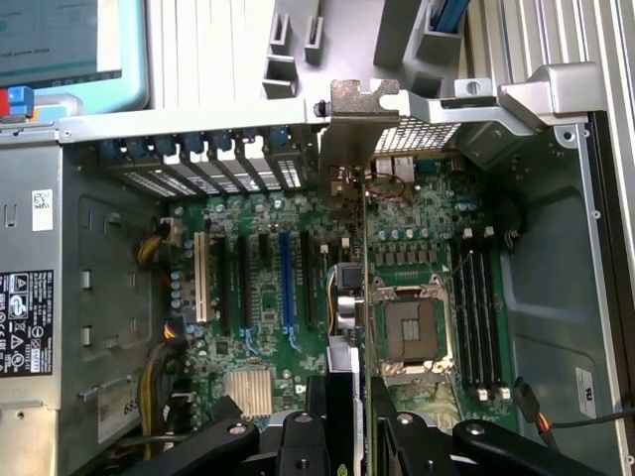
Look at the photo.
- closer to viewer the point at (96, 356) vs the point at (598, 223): the point at (598, 223)
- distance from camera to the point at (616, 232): 22.6 centimeters
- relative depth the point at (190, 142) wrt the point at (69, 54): -13.3 centimeters
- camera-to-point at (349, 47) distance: 42.2 centimeters
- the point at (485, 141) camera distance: 29.5 centimeters
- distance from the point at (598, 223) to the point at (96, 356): 33.6 centimeters
